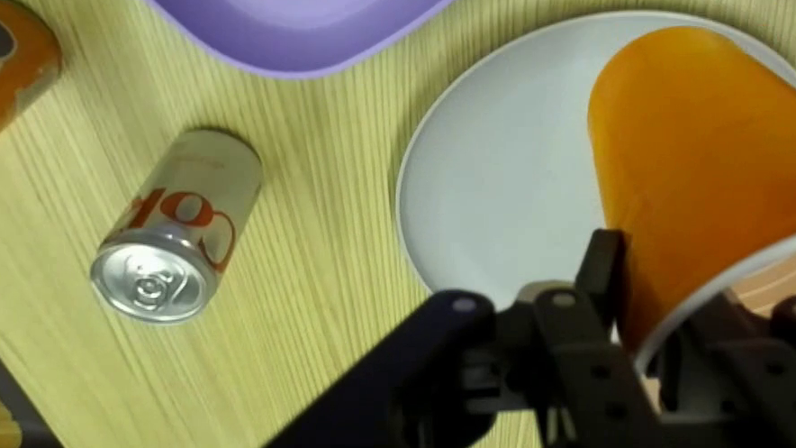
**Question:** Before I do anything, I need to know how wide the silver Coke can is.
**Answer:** 54 mm.

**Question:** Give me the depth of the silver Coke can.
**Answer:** 307 mm.

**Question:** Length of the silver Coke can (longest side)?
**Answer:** 113 mm.

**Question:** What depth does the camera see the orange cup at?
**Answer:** 121 mm.

